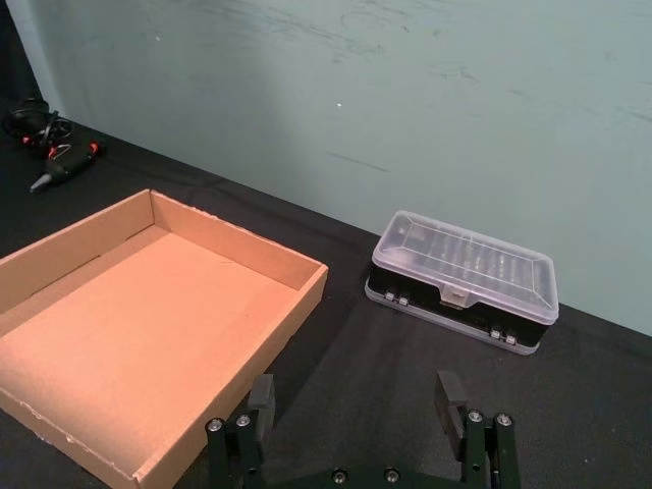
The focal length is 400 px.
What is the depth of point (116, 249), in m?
0.372
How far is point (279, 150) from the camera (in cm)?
77.3
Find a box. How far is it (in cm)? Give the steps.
Location: (146, 313)
Edge pixels: (39, 435), (210, 215)
Span in pixels = √((210 - 39)² + (435 - 215)²) = 279 px
True span ≈ 20.8 cm
Depth = focal length · true span / span in pixels = 400 · 20.8 / 279 = 29.8 cm
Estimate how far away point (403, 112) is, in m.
0.634
